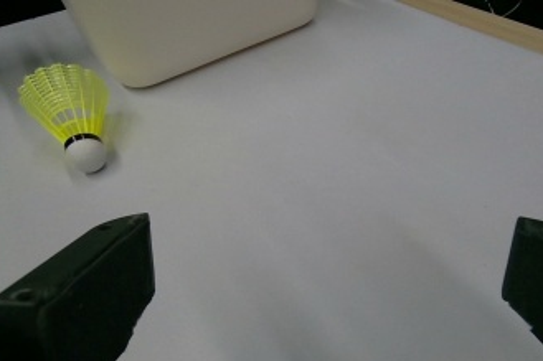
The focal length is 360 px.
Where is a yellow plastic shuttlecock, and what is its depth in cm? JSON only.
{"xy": [65, 94], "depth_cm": 27.4}
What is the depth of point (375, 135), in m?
0.281
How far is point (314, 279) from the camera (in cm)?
20.3
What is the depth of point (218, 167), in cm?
27.3
